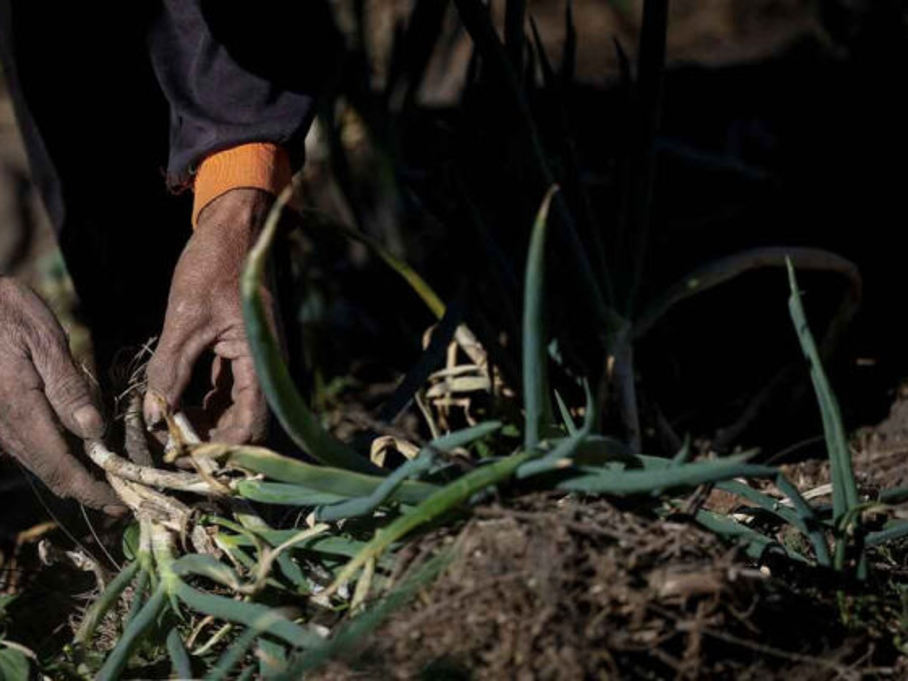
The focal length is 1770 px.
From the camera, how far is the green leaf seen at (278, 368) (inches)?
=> I'd estimate 38.7 inches.
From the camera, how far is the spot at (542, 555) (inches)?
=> I'd estimate 38.9 inches.
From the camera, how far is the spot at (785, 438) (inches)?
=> I'd estimate 60.1 inches.
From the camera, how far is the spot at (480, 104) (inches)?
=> I'd estimate 54.0 inches.
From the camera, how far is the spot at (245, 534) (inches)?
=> I'd estimate 44.2 inches.
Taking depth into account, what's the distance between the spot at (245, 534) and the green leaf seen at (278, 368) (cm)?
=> That's roughly 17.9 centimeters.
